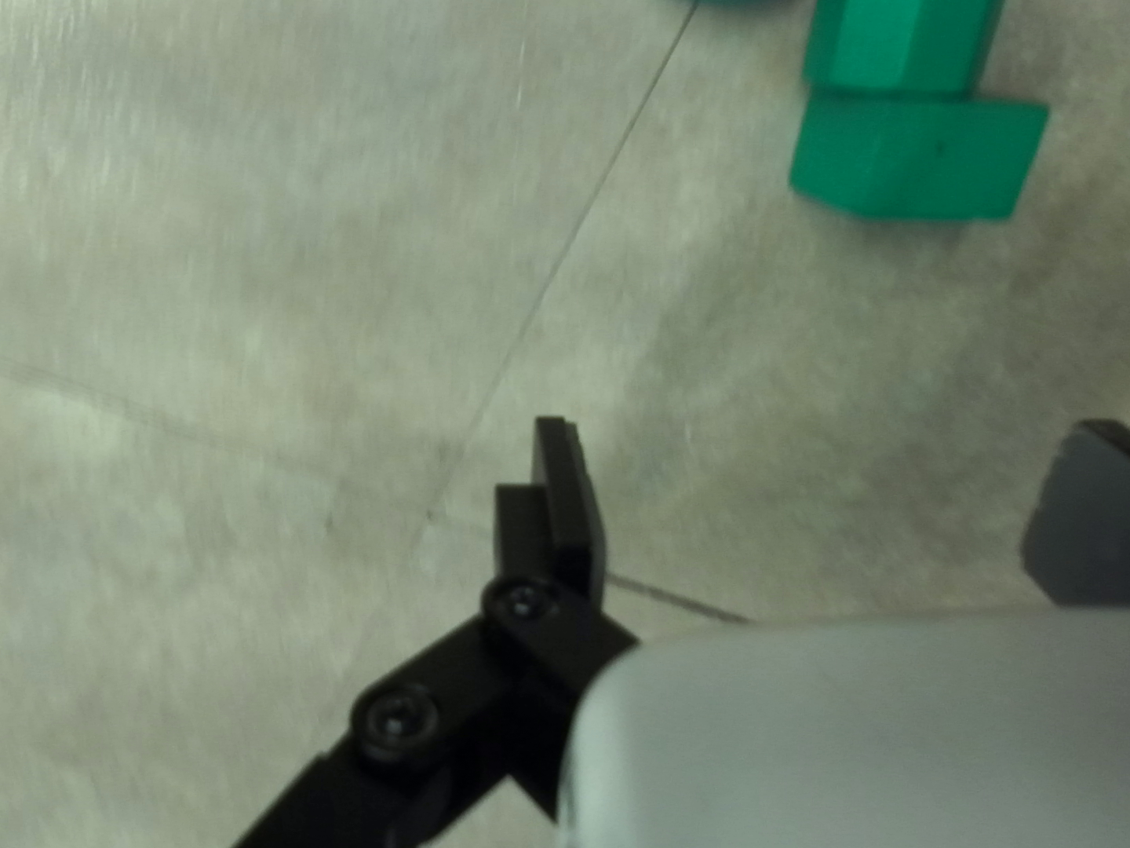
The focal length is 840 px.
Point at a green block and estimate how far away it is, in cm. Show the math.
Position in the image: (925, 160)
Endpoints: (915, 219), (921, 99)
Apparent span = √((921 - 915)² + (219 - 99)²) = 120 px
True span ≈ 2.7 cm
Depth = focal length · true span / apparent span = 840 · 2.7 / 120 = 18.9 cm
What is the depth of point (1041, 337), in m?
0.260
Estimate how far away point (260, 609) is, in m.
0.282
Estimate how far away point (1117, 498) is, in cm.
13.2
